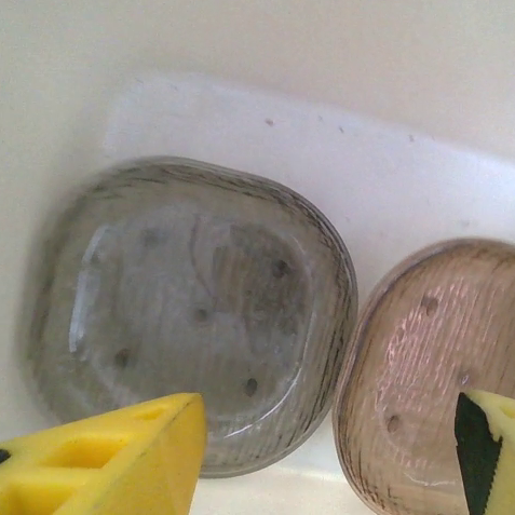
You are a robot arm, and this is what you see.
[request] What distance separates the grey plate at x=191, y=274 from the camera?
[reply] It's roughly 218 millimetres from the lens.
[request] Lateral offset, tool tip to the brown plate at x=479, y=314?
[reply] 81 millimetres right, approximately.
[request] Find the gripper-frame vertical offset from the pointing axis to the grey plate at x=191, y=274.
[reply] It's 31 millimetres down in the gripper's frame.
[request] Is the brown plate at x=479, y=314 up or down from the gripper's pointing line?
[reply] It's down in the gripper's frame.
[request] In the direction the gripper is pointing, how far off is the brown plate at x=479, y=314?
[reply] Estimated 119 millimetres.
